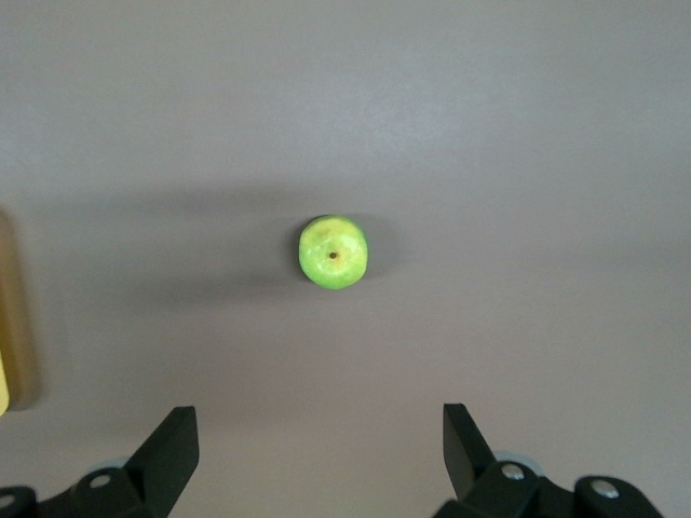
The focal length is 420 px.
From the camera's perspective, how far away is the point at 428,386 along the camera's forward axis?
0.555m

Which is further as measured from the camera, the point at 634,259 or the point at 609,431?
the point at 609,431

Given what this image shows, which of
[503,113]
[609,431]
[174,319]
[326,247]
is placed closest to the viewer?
[326,247]

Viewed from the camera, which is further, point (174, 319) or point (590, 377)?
point (590, 377)

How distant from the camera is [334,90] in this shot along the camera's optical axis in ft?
1.488

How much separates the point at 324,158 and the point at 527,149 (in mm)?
236

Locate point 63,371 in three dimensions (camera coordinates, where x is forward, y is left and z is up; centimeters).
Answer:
(51.4, 35.4, -13.8)

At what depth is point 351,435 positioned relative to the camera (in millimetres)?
566

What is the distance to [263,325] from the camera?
51.8 centimetres

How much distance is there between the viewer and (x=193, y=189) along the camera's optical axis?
470 millimetres

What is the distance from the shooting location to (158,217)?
47.5 cm

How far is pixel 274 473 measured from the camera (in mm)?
574

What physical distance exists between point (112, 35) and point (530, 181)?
48.4cm

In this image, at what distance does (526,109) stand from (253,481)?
59.3 centimetres

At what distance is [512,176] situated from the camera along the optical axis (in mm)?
491

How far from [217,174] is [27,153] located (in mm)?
203

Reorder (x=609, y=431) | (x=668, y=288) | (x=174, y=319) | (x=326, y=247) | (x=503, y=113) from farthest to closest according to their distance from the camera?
(x=609, y=431) > (x=668, y=288) > (x=174, y=319) > (x=503, y=113) > (x=326, y=247)

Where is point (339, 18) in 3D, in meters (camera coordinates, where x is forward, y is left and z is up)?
(0.436, 0.009, 0.254)

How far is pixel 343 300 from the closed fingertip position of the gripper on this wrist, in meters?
0.353

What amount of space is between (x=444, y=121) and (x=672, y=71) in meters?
0.268

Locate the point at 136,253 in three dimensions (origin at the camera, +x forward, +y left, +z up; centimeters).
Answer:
(48.4, 24.6, 0.9)

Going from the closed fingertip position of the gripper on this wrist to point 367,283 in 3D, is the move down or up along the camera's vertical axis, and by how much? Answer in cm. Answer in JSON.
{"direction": "up", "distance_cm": 3.2}

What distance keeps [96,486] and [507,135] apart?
1.616ft

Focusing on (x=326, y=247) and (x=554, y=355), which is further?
(x=554, y=355)

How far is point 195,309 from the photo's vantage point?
1.660 feet

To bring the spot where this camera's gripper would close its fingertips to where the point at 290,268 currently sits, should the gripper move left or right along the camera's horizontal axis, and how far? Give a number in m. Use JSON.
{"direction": "left", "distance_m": 0.057}

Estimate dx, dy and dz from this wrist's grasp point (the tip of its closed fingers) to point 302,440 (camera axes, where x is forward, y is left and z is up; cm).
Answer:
(40.0, 5.0, -18.4)
